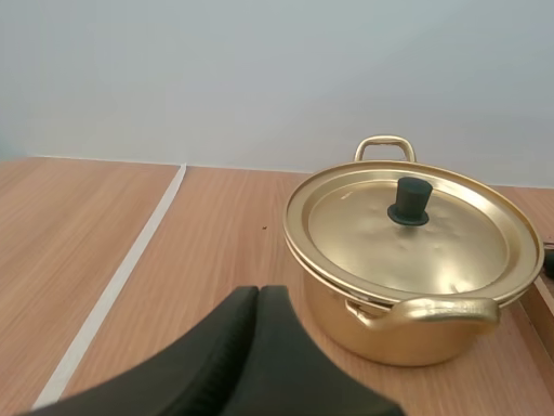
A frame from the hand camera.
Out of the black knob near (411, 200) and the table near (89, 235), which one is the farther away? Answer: The table.
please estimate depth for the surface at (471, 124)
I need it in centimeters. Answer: 45.2 cm.
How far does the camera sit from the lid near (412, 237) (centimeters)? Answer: 26.4 cm.
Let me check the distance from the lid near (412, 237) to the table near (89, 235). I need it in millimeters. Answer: 285 mm.
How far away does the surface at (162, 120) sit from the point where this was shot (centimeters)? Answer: 48.6 cm.
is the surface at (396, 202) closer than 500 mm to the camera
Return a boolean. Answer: True
